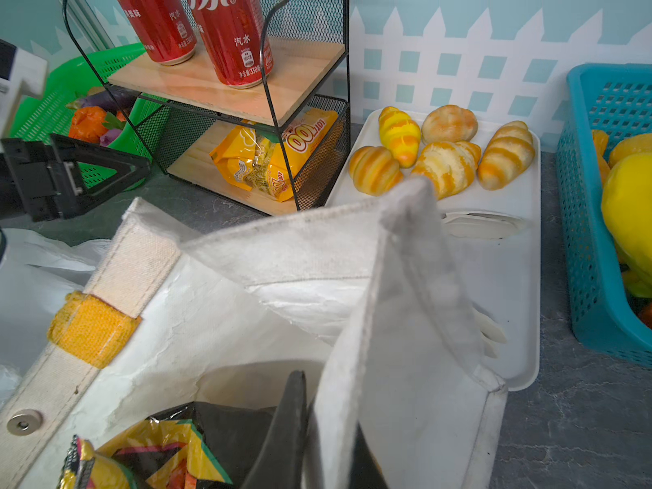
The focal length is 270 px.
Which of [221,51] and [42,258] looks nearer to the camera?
[221,51]

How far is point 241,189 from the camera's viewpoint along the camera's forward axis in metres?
0.436

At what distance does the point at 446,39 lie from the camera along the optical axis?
15.48 inches

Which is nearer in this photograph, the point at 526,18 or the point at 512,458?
the point at 512,458

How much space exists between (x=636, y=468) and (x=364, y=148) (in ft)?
1.306

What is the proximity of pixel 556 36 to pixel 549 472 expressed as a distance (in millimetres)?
455

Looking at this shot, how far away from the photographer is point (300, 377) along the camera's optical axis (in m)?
0.087

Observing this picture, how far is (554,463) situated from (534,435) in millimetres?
20

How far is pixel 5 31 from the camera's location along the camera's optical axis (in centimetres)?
48.8

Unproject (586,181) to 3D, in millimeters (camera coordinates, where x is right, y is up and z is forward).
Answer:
(242, 55, 261)

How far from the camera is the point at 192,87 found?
0.312 meters

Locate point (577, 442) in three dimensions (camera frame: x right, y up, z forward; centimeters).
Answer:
(21.7, -16.1, 25.2)

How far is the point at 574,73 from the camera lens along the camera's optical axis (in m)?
0.345

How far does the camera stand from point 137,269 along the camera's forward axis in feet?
0.486

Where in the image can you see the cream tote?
[229,275]

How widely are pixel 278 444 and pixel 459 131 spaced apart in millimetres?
446

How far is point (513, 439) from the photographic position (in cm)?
25.6

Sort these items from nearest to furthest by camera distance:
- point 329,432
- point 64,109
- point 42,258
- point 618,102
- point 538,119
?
point 329,432 < point 42,258 < point 618,102 < point 538,119 < point 64,109
